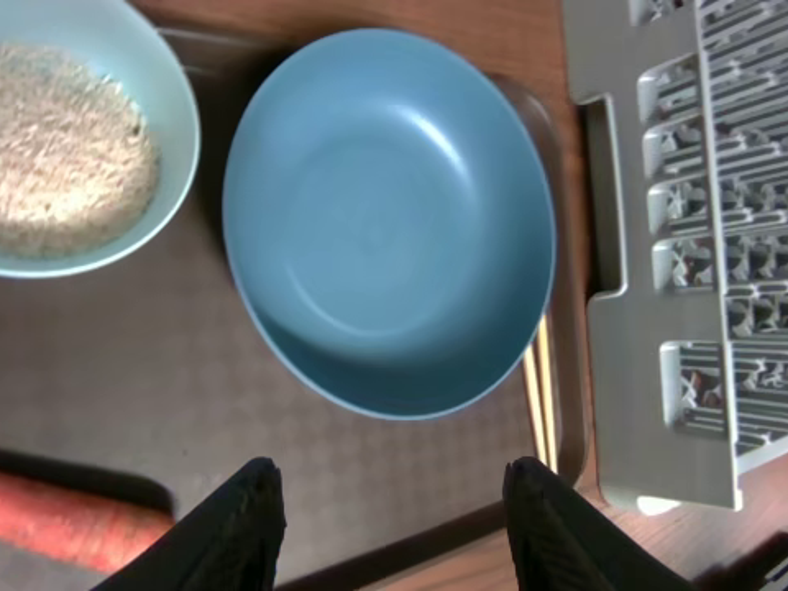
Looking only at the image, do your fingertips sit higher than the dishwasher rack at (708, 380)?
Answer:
No
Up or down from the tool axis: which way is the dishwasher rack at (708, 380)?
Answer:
down
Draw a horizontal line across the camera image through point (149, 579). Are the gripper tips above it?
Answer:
Yes
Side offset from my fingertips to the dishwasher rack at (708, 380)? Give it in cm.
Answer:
right by 22
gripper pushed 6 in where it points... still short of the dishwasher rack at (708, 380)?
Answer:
Yes
